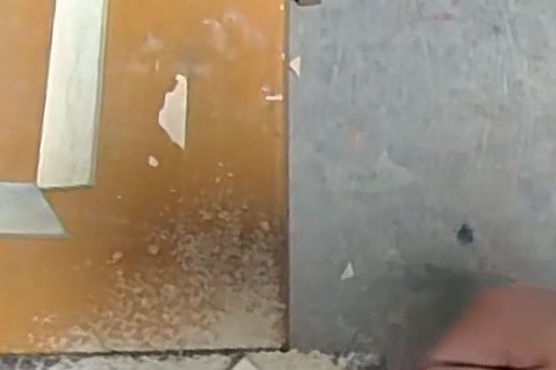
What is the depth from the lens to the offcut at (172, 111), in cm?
40.6
